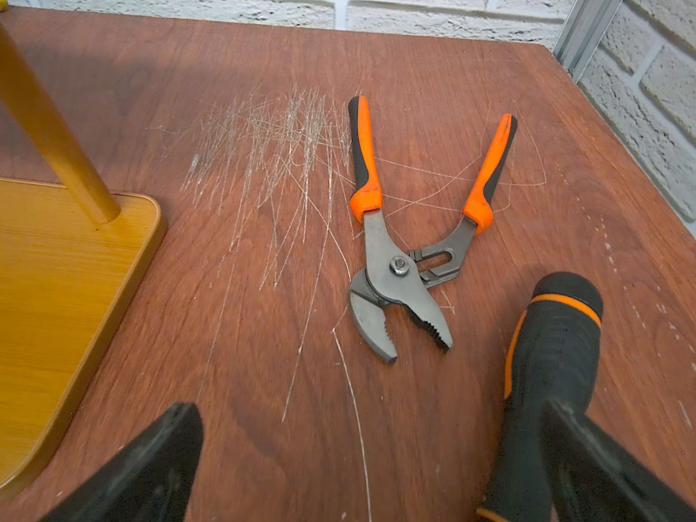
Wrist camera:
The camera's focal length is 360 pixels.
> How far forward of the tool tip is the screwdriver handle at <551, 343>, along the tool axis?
~0.054 meters
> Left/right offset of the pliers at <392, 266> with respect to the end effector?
0.010 meters right
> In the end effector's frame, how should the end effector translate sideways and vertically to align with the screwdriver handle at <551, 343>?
0.078 meters right, then 0.026 meters down
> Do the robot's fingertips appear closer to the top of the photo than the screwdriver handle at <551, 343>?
no
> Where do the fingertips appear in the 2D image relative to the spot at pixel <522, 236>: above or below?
below
